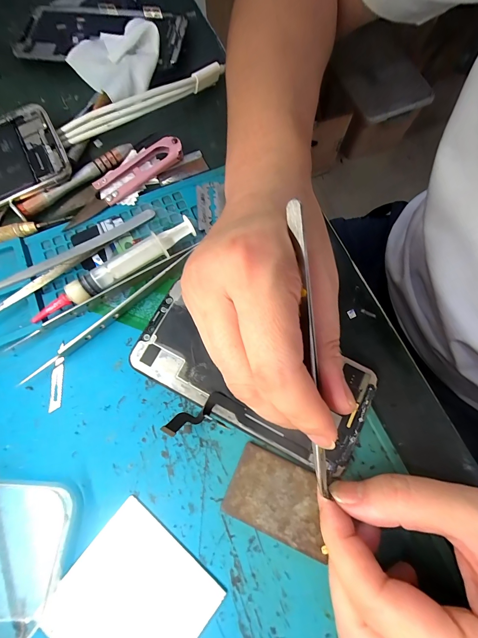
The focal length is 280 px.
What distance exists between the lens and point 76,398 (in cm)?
16.6

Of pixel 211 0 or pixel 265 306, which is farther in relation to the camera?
pixel 211 0

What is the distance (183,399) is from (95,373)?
5.6 centimetres

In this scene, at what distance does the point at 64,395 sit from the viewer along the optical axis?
0.166 meters

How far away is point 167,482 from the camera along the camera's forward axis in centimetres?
15.3

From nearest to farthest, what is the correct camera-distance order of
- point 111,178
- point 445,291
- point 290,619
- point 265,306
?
point 265,306
point 290,619
point 111,178
point 445,291

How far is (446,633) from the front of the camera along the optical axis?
95 mm

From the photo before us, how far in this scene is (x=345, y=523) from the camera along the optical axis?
12.9cm

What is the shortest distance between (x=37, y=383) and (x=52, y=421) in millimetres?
25

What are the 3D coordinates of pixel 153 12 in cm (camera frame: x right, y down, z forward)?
(-7.2, -25.5, 23.5)

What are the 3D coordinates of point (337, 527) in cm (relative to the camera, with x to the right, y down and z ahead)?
(4.5, 9.5, 12.8)

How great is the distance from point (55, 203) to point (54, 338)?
0.324 ft

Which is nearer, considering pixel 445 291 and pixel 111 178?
pixel 111 178

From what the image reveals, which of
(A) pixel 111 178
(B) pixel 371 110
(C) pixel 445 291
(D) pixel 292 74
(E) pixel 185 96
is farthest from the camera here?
(B) pixel 371 110

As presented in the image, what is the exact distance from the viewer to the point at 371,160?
116.4cm

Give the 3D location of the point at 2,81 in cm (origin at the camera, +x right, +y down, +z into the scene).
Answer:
(-19.8, -19.9, 23.5)

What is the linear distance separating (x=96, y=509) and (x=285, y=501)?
0.101 m

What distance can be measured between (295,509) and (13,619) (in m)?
0.142

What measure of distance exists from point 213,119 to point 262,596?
12.35 inches

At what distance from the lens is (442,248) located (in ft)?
0.901

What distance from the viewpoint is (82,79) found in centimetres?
23.4

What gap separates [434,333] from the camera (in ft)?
0.985

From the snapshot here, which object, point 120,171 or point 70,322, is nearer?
point 70,322
